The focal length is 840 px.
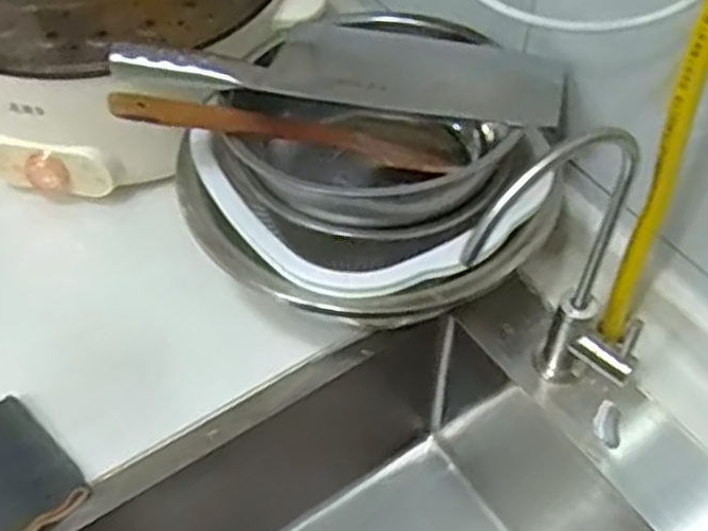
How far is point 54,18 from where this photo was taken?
65.7 centimetres

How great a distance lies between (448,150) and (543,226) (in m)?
0.102

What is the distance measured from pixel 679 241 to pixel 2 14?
0.553m

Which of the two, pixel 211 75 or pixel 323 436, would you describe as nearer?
pixel 211 75

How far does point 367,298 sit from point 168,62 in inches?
8.94

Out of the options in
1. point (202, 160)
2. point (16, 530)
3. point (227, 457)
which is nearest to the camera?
point (16, 530)

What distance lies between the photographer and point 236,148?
1.907 feet

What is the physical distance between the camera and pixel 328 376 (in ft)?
2.166

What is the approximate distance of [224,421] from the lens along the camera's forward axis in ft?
2.060

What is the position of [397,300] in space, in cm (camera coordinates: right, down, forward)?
(3.0, 2.4, 57.8)

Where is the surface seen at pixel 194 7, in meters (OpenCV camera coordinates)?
(-0.132, -0.212, 0.689)

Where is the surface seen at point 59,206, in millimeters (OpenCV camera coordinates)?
(-272, -54, 773)

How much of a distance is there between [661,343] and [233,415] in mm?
343

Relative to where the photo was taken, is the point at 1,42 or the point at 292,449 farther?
the point at 292,449

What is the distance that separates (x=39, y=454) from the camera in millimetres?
596

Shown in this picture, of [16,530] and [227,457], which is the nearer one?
[16,530]

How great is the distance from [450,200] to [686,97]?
0.563 feet

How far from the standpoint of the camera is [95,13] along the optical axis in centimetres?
66.6

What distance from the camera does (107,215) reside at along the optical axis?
0.777 m

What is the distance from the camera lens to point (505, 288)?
70.7 centimetres

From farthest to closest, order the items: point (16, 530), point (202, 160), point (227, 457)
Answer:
point (227, 457) > point (202, 160) > point (16, 530)

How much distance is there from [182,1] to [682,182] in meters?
0.413

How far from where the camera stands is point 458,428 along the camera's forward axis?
0.816 metres
